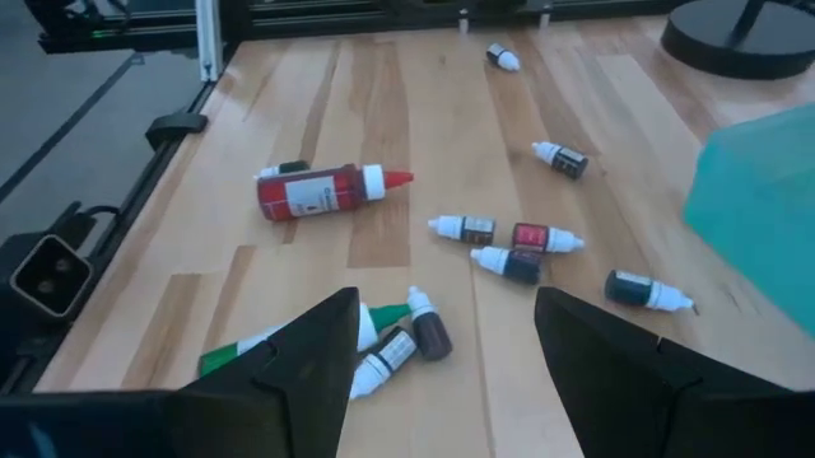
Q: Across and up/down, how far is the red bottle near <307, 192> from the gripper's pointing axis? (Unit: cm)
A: 8.8 cm to the left; 2.7 cm down
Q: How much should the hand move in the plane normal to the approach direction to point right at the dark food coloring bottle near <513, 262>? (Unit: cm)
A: 5.9 cm to the right; 6.0 cm down
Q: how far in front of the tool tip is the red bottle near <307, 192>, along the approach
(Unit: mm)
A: 210 mm
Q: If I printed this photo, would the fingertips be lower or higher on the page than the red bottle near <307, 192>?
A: lower
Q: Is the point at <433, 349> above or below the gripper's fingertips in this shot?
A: below
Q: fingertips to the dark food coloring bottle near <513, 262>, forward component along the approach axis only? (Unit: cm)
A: 15.4 cm
